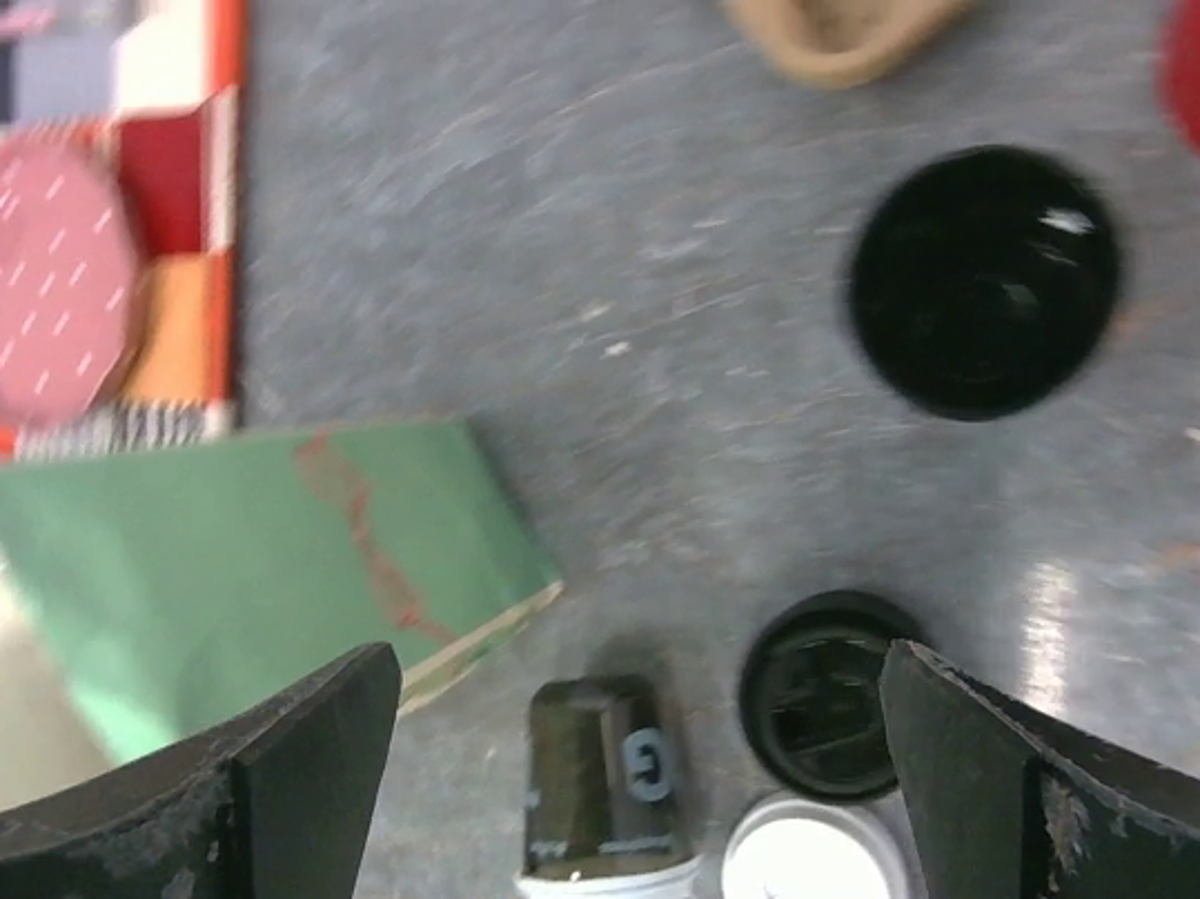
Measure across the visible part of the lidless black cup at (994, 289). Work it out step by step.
Real size ≈ 8.5 cm
Opposite edges: (894, 189), (1075, 370)
Size in pixels = √((1075 − 894)² + (370 − 189)²) = 256 px
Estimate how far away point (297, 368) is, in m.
0.524
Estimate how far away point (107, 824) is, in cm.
7.4
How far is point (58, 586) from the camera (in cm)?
23.2
